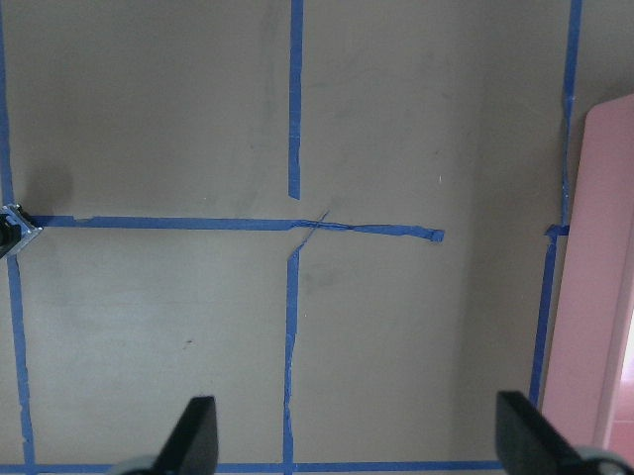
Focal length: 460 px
[request] What's the camera's distance to pixel (x=551, y=377) (centimetres)? Round it. Format: JSON
[reply] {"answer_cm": 44}
[request] Estimate the distance between the camera and pixel (x=566, y=47). (in centimetres) Round it. Format: JSON
[reply] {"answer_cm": 40}
[request] Along the viewing direction, how far away is pixel (x=267, y=279) (centimetres)? Round it. Format: JSON
[reply] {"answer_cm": 42}
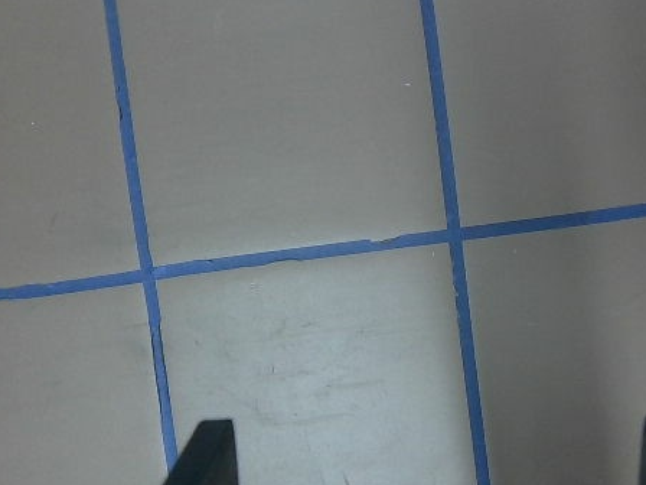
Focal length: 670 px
[request] What's the camera's distance to pixel (x=596, y=192) (centimetres)? Round it. Format: JSON
[reply] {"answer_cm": 48}
[request] Estimate the distance between the camera and pixel (x=388, y=363). (in centimetres) Round it. Format: JSON
[reply] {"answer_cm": 50}
[request] Along the viewing direction, how far away is pixel (x=118, y=420) (centimetres)? Round it. Format: JSON
[reply] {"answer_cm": 53}
